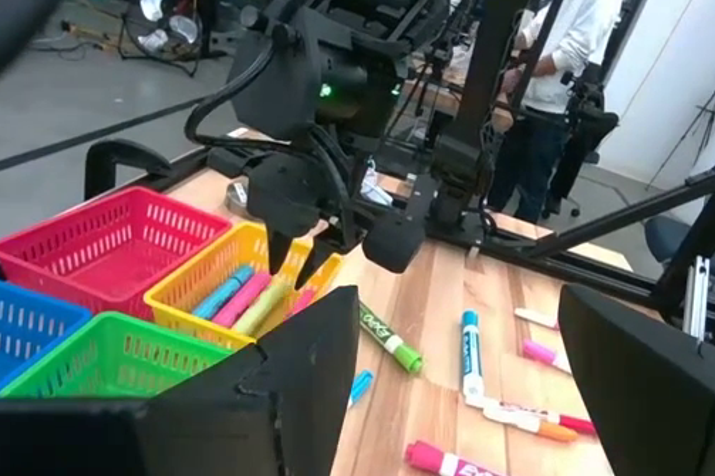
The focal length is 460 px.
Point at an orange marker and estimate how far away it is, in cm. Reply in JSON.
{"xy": [519, 419], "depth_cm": 41.6}
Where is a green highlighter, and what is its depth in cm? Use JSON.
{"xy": [373, 324], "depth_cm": 46.0}
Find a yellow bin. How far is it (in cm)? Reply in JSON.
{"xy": [238, 250], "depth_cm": 46.9}
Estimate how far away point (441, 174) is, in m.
0.668
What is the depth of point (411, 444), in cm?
35.6
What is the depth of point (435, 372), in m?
0.446
